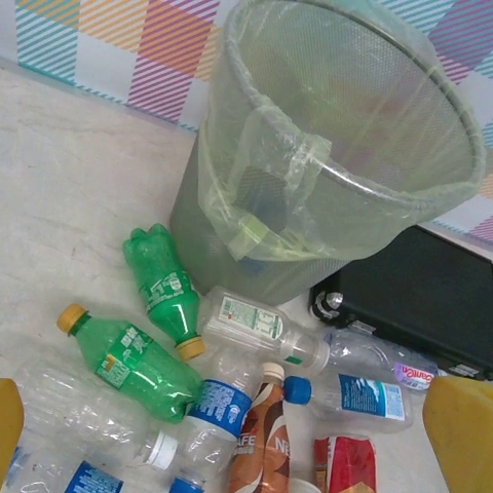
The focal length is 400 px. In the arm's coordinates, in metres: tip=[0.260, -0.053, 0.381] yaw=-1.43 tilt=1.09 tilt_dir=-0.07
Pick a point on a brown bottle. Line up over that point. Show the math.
Brown bottle: at (260, 467)
Going straight down, the gripper lands at: (78, 488)
Gap right in the picture ≈ 0.159 m
Gap up in the picture ≈ 0.017 m
Picture right, in the arm's axes = (cos(yaw), sin(yaw)) = (cos(-1.43), sin(-1.43)) = (0.140, -0.990)
Picture up, in the arm's axes = (-sin(yaw), cos(yaw)) = (0.990, 0.140)
Move = gap right × picture right + gap up × picture up = 0.159 × (0.140, -0.990) + 0.017 × (0.990, 0.140) = (0.039, -0.155) m
New position = tip + move = (0.260, -0.053) + (0.039, -0.155) = (0.299, -0.208) m
Distance to move = √(0.039² + (-0.155)²) = 0.160 m
Already lined up (within 0.02 m)? 0.160 ≥ 0.02, so no
